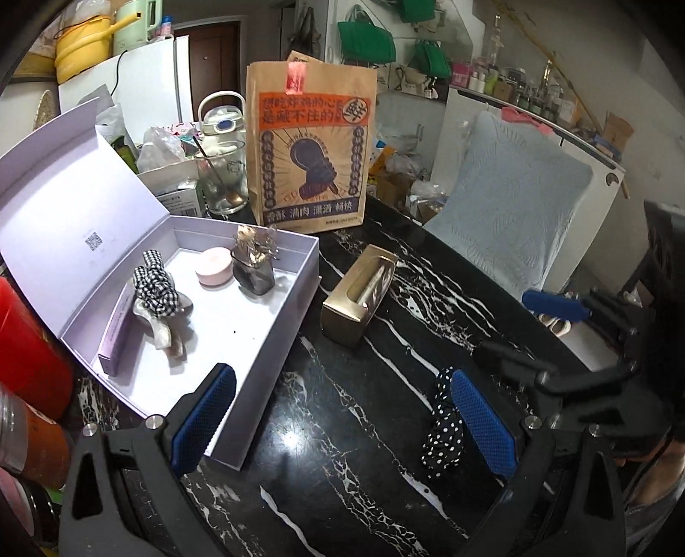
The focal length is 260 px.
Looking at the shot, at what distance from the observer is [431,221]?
848mm

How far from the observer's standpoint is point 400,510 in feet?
0.47

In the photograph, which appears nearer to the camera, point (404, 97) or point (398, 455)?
point (398, 455)

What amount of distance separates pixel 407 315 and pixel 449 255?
0.14m

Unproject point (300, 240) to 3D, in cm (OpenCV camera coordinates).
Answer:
(-4.3, -5.2, 27.2)

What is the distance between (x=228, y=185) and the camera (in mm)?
409

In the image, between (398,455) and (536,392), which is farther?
(398,455)

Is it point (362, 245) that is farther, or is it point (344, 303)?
point (362, 245)

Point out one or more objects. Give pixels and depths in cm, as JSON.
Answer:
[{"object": "lavender box", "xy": [274, 334], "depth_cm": 19.7}]

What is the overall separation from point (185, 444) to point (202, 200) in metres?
0.41

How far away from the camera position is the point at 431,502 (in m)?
0.15

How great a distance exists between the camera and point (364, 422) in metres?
0.20

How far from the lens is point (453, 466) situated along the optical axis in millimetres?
168

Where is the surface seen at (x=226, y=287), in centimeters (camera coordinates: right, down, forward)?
(-13.3, -0.3, 28.4)

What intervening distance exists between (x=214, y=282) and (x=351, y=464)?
0.770 ft

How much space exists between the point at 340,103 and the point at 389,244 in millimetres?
202

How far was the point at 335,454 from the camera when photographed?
17.7 cm

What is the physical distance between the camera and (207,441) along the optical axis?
7.5 centimetres
